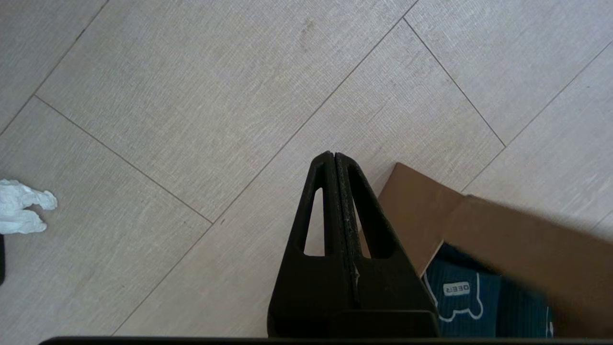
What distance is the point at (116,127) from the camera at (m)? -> 0.302 m.
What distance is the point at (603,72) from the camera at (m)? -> 0.340 m.
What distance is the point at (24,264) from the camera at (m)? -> 0.339 m.
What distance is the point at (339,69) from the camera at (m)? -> 0.304 m.
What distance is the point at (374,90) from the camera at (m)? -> 0.314 m.
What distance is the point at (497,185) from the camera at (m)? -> 0.372 m.
